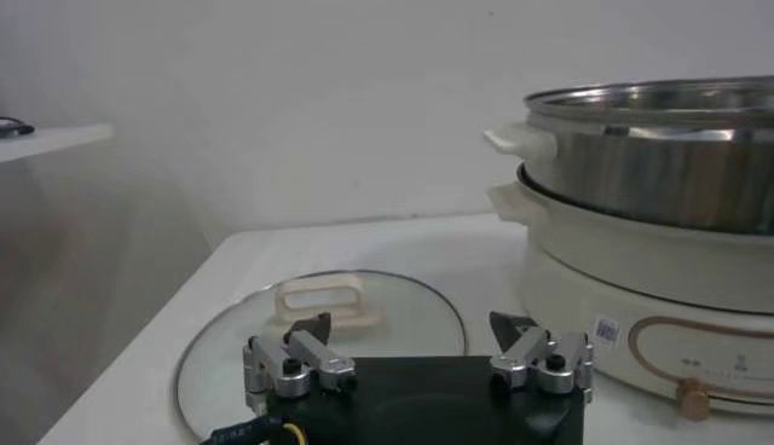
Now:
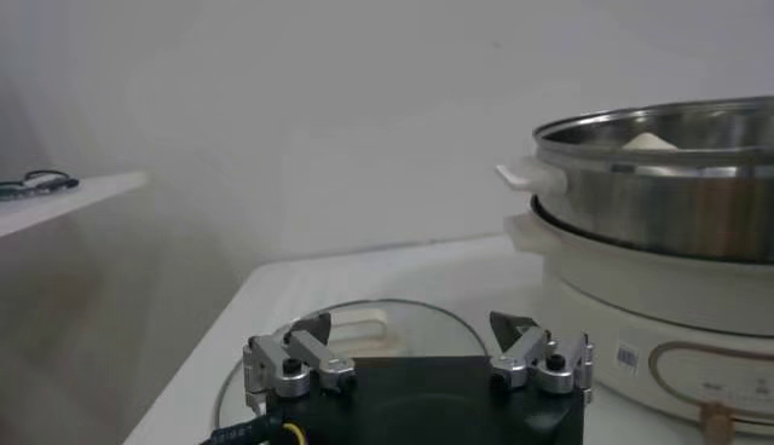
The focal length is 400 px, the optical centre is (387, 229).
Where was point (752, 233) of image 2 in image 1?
[747, 203]
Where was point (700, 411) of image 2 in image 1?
[677, 388]
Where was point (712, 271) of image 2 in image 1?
[702, 242]
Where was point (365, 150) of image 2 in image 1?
[350, 117]
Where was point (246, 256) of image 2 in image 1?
[220, 223]
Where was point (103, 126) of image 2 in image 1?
[68, 74]
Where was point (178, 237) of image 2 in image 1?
[149, 199]
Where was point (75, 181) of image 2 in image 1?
[30, 128]
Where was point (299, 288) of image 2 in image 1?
[274, 256]
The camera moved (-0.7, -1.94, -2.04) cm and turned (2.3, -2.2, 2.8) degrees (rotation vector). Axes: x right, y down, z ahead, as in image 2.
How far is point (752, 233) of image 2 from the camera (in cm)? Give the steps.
In image 1: (747, 203)
Lens distortion: small
With the camera's turn undone = (747, 203) rotated by (-2.3, 2.2, -2.8) degrees = (773, 200)
Disparity in y = 200 − 233 = -33 px
Pixels from centre = 200 − 229 = -29 px
Depth = (focal length × move down − pixels from centre × move ahead) ÷ disparity = (400 × (-1.94) − (-29) × (-2.04)) ÷ (-33) = (-776 − 59.16) ÷ (-33) = -835.16 ÷ (-33) = 25.3 cm
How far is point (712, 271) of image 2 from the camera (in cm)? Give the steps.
In image 1: (702, 242)
Lens distortion: small
With the camera's turn undone = (702, 242) rotated by (-2.3, 2.2, -2.8) degrees = (729, 242)
Disparity in y = 242 − 271 = -29 px
Pixels from centre = 242 − 229 = 13 px
Depth = (focal length × move down − pixels from centre × move ahead) ÷ disparity = (400 × (-1.94) − 13 × (-2.04)) ÷ (-29) = (-776 − (-26.52)) ÷ (-29) = -749.48 ÷ (-29) = 25.8 cm
